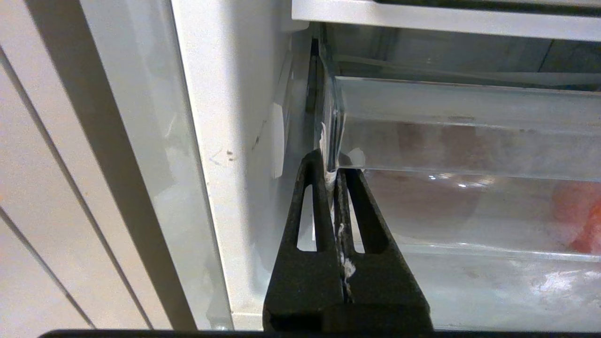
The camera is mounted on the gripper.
Along the camera's viewing axis, the point at (37, 321) is 245 millimetres out.
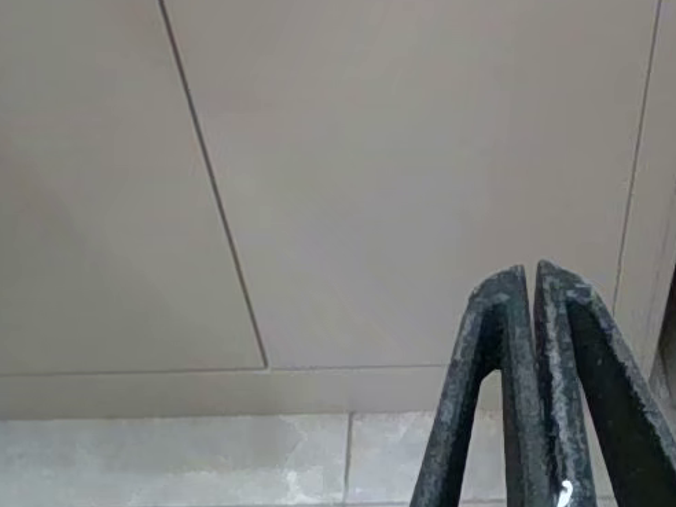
Along the camera's viewing axis, the point at (421, 41) is 869 millimetres out.
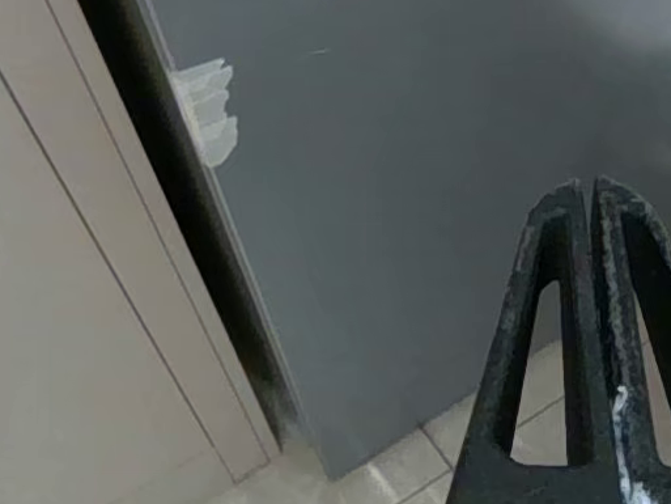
Along the camera's viewing axis, the point at (451, 316) is 1015 millimetres out.
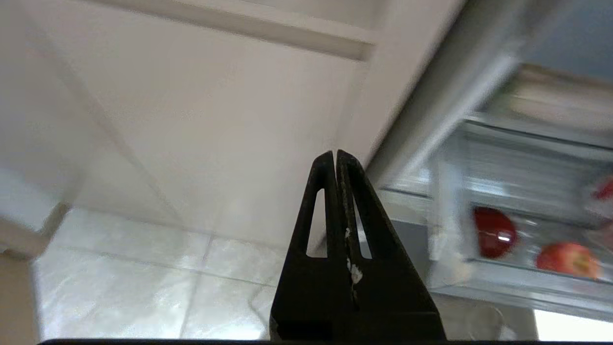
Along the camera's viewing axis, the point at (39, 265) is 1178 millimetres out.
